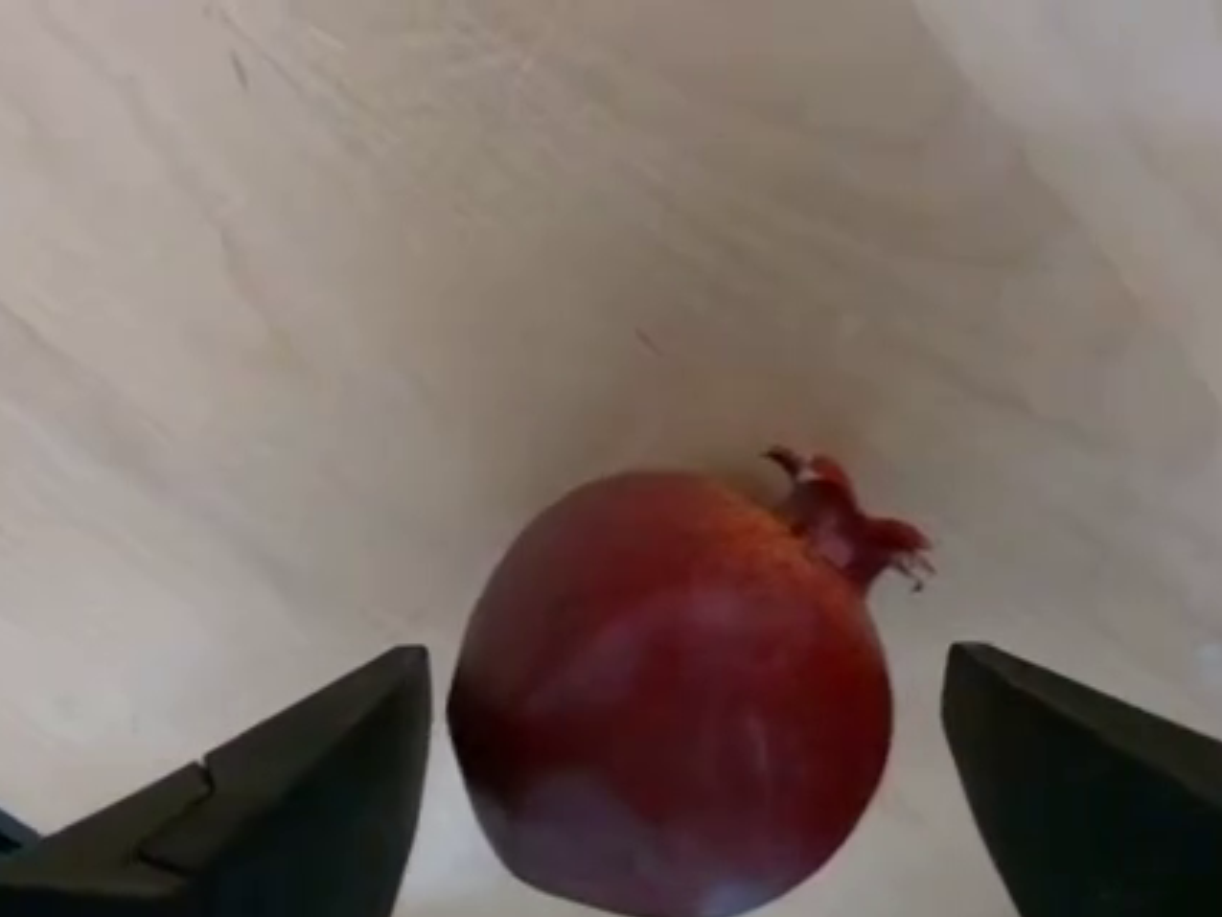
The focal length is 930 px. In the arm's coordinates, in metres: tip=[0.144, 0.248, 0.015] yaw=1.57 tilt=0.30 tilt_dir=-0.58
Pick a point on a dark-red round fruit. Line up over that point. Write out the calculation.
Dark-red round fruit: pixel (671, 705)
Where the gripper would land: (684, 680)
Offset right in the picture ≈ 0.000 m
Offset up in the picture ≈ 0.018 m (measured parallel to the ground, though from here the point appears below the landing spot)
Picture right, in the arm's axes = (cos(yaw), sin(yaw)) = (cos(1.57), sin(1.57)) = (0.001, 1.000)
Picture up, in the arm's axes = (-sin(yaw), cos(yaw)) = (-1.000, 0.001)
Move = offset right * picture right + offset up * picture up = 0.000 * (0.001, 1.000) + 0.018 * (-1.000, 0.001) = (-0.018, 0.000) m
Target = tip + move = (0.144, 0.248) + (-0.018, 0.000) = (0.126, 0.248) m
Distance to move = sqrt((-0.018)^2 + 0.000^2) = 0.018 m
Lined up already (within 0.02 m)? 0.018 < 0.02, so yes
